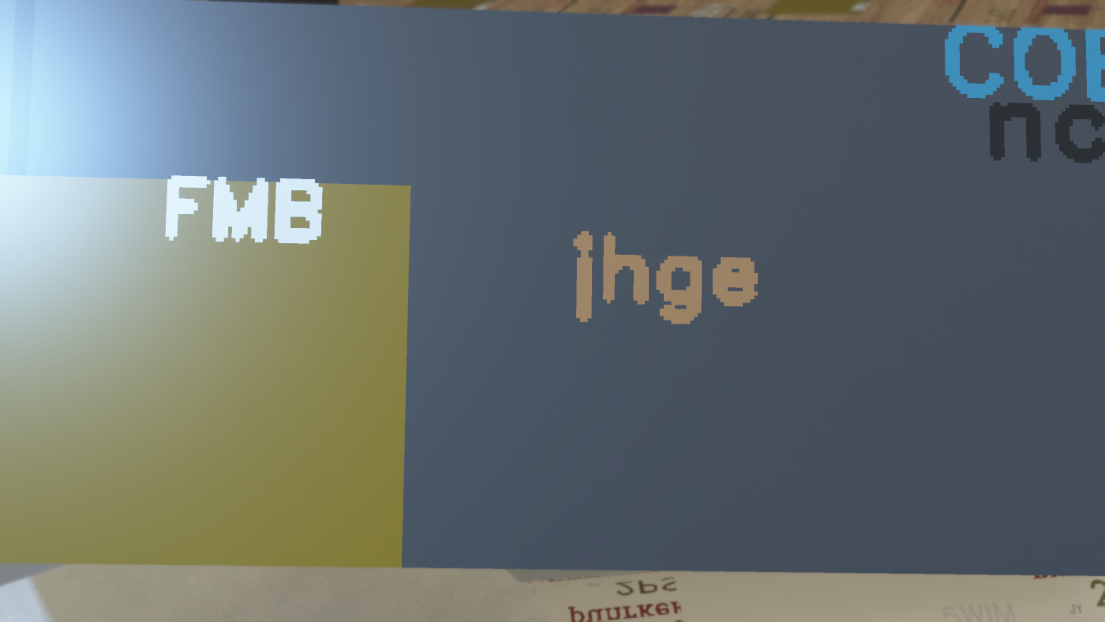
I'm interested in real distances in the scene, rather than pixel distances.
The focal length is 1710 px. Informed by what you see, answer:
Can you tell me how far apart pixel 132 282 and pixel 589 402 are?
0.05 meters

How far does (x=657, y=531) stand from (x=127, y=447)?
0.174ft

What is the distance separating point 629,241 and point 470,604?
0.14 metres

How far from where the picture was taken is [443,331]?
0.562 ft

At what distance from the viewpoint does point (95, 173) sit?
171mm

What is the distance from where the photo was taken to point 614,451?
0.562 feet

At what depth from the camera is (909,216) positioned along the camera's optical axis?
0.577 feet

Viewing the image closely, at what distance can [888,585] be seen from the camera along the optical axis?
0.30 metres

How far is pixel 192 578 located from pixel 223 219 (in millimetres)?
176

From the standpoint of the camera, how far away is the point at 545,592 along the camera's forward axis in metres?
0.31

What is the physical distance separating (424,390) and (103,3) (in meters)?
0.05

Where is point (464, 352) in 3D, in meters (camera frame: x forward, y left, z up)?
(0.171, 0.009, -0.004)

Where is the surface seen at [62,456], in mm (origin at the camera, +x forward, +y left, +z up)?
(168, 48, -14)

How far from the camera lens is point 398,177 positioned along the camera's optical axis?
0.17m

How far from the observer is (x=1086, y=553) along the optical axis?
0.17 m

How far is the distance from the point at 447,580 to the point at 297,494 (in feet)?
0.47

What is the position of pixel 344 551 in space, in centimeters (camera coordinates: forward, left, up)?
(16.8, 2.1, -2.4)

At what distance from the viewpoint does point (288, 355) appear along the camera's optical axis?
170mm
